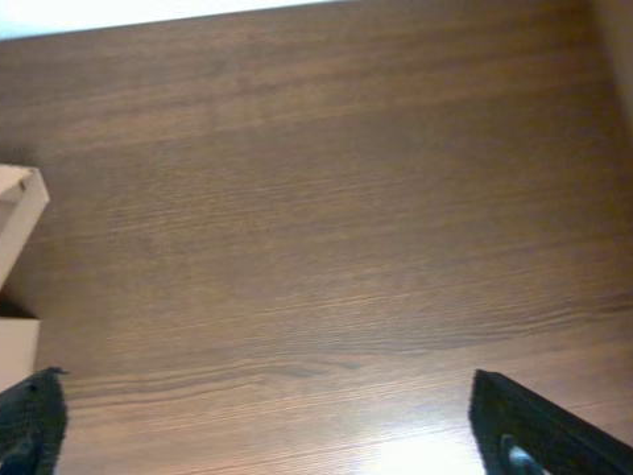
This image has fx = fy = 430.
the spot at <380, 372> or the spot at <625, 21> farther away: the spot at <625, 21>
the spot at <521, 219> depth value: 50.4 cm
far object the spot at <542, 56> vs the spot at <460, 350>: the spot at <542, 56>
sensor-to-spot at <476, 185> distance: 50.4 cm
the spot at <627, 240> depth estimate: 51.8 cm
